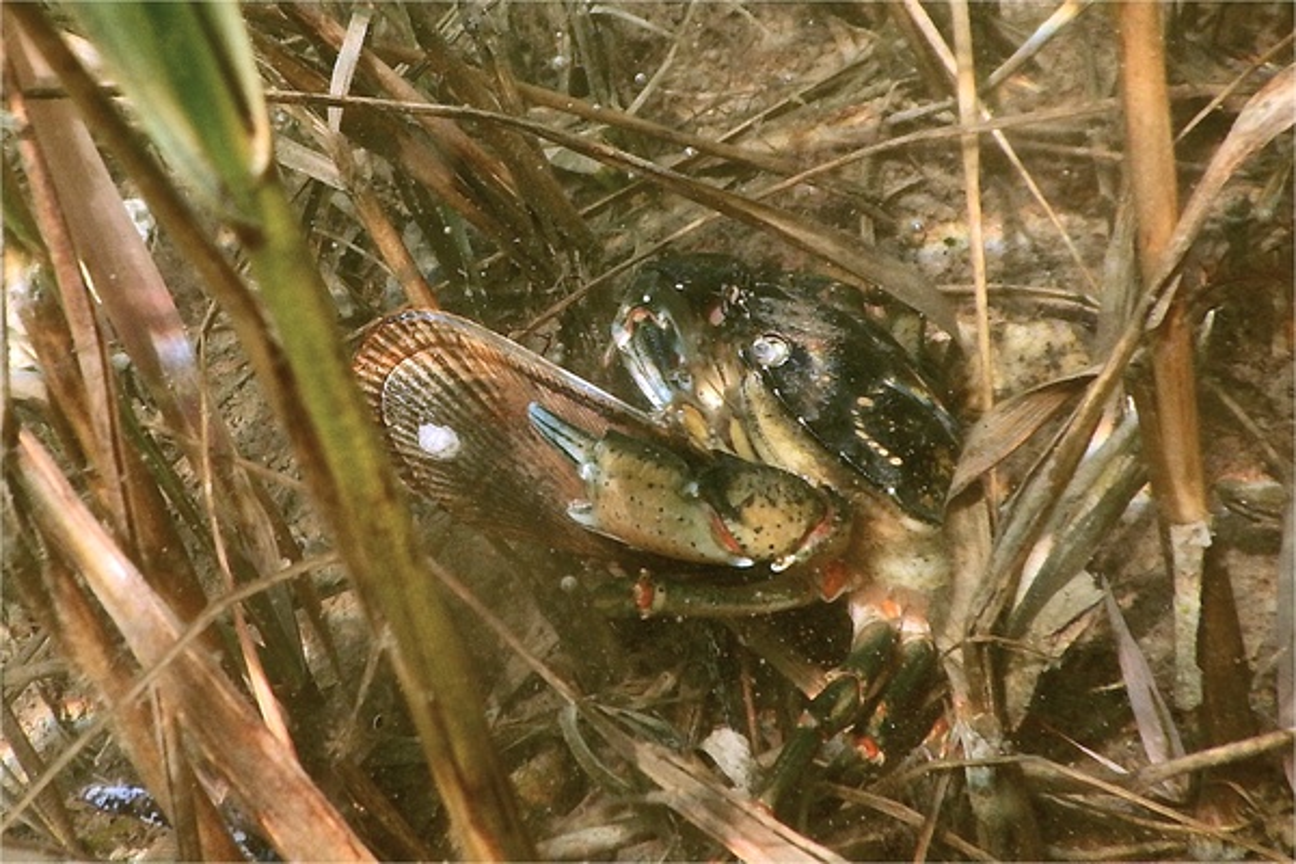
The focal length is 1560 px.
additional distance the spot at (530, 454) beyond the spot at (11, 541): 3.2 inches.
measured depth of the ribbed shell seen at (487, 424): 13.1 inches.
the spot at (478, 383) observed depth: 13.0 inches.
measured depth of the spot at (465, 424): 13.1 inches.
